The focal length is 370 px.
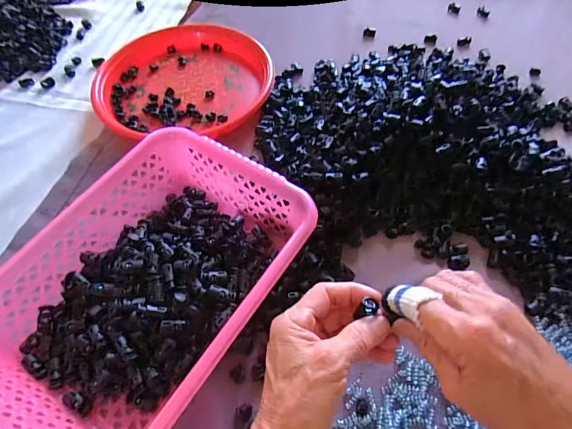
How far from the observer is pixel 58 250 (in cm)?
36.9

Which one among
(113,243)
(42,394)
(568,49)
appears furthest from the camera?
(568,49)

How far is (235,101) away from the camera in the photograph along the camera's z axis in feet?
1.758

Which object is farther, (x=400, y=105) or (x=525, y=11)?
(x=525, y=11)

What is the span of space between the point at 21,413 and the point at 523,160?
1.767 ft

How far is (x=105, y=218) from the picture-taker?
0.399 metres

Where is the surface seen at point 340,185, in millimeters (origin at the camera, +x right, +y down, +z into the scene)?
(59, -32, 403)

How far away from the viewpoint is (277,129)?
48.9 centimetres

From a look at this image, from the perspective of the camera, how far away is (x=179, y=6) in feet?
2.239

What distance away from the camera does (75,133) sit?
0.532 metres

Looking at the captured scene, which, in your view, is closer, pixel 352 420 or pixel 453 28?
pixel 352 420

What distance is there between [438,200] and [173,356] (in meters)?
0.319

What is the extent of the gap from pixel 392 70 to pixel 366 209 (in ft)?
0.773

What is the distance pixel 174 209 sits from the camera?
17.33 inches

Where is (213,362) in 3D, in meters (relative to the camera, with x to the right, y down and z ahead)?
(-0.057, 0.118, 0.292)

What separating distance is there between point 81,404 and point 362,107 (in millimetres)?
430

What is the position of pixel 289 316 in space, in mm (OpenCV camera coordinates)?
(3, 70, 254)

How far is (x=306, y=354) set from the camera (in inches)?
9.09

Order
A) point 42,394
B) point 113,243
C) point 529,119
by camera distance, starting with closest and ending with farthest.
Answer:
point 42,394, point 113,243, point 529,119

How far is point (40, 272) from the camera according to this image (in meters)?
0.363

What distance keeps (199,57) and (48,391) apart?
49.6 cm

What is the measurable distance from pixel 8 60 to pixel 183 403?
0.637 meters

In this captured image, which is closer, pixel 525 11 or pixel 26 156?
pixel 26 156
